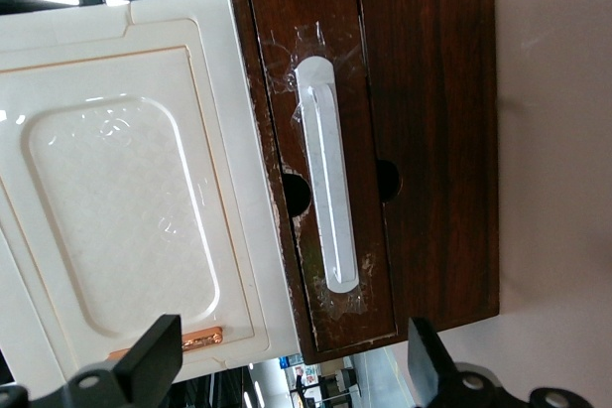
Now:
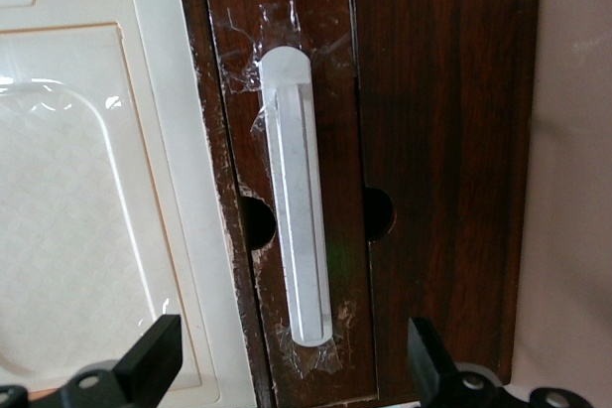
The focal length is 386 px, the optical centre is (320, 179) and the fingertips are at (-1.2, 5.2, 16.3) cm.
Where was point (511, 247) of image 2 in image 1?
[490, 201]
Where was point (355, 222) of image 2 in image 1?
[371, 189]
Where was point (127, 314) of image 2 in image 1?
[193, 279]
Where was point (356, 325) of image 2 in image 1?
[376, 273]
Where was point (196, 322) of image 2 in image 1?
[249, 281]
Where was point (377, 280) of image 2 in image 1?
[391, 234]
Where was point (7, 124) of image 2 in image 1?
[99, 129]
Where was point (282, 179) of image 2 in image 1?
[321, 154]
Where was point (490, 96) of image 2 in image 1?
[466, 85]
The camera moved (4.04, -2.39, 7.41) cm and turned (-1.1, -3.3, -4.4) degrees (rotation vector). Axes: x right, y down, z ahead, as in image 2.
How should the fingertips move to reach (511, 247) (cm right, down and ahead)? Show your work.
In image 1: (490, 201)
Lens distortion: small
Without the rotation = (490, 201) rotated by (1.1, 3.3, 4.4) degrees = (515, 208)
Disparity in y = 208 - 247 = -39 px
Pixels from centre = 208 - 179 = 29 px
Depth = (focal length · move down - pixels from centre · move ahead) / disparity = (386 · (-2.39) - 29 · 7.41) / (-39) = (-922.54 - 214.89) / (-39) = -1137.43 / (-39) = 29.2 cm
Right of the camera ≈ 14.6 cm
Down from the camera ≈ 5.2 cm
Offset = (right, down, depth) - fingertips = (14.6, 5.2, 29.2) - (-1.2, 5.2, 16.3) = (15.8, 0.0, 12.9) cm
Would the fingertips close on that exact spot? no
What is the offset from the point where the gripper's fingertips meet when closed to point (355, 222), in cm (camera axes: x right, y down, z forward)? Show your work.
In image 1: (371, 189)
Lens distortion: small
Without the rotation = (371, 189) rotated by (1.1, 3.3, 4.4) degrees = (393, 186)
Disparity in x = 393 - 355 = 38 px
Pixels from centre = 393 - 320 = 73 px
Depth = (focal length · move right - pixels from centre · move ahead) / disparity = (386 · 4.04 - 73 · 7.41) / 38 = (1559.44 - 540.93) / 38 = 1018.51 / 38 = 26.8 cm
Right of the camera = (x - centre x) · depth / focal length = (355 - 320) · 26.8 / 386 = 2.4 cm
Down from the camera = (y - centre y) · depth / focal length = (222 - 179) · 26.8 / 386 = 3.0 cm
Offset = (right, down, depth) - fingertips = (2.4, 3.0, 26.8) - (-1.2, 5.2, 16.3) = (3.6, -2.2, 10.5) cm
Would the fingertips close on that exact spot? no
